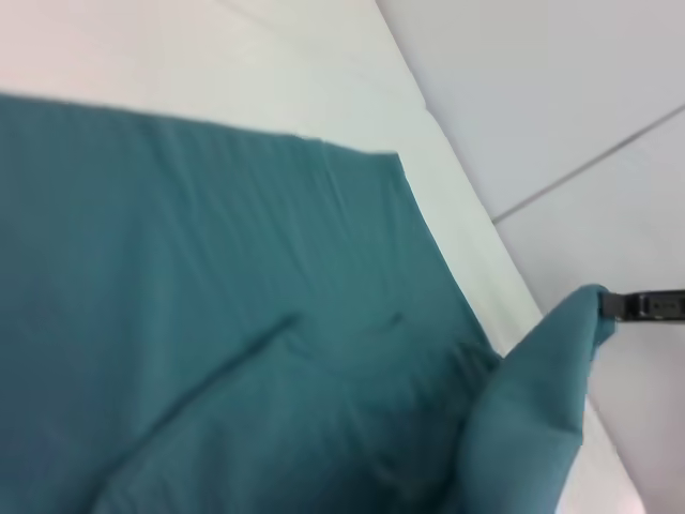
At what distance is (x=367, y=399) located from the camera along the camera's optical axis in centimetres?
40.6

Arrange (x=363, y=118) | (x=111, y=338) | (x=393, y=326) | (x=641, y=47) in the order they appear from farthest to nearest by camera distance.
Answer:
(x=641, y=47) → (x=363, y=118) → (x=393, y=326) → (x=111, y=338)

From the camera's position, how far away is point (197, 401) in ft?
0.958

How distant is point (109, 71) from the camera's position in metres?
0.362

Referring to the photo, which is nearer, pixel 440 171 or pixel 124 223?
pixel 124 223

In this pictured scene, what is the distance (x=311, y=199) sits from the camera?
1.592 feet

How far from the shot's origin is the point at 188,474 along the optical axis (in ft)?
0.878

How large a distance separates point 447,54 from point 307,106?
0.442 metres

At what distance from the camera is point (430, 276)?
0.586 m

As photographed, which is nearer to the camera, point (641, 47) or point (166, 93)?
point (166, 93)

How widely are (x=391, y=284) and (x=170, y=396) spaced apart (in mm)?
268

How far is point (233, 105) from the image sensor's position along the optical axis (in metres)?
0.460

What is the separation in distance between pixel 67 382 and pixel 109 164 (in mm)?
122

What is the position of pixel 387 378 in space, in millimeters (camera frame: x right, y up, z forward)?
(35, -80, 440)

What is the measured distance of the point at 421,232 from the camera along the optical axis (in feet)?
2.047

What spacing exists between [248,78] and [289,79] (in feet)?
0.229

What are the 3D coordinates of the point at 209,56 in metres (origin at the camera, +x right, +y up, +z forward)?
(-0.089, 0.145, 0.465)

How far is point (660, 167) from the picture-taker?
80.8 cm

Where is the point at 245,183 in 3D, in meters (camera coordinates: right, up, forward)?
(-0.058, 0.050, 0.420)

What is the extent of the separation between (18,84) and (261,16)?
1.060 ft

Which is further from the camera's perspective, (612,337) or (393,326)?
(612,337)

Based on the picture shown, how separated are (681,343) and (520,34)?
17.61 inches

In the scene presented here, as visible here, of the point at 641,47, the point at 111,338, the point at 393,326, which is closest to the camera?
the point at 111,338
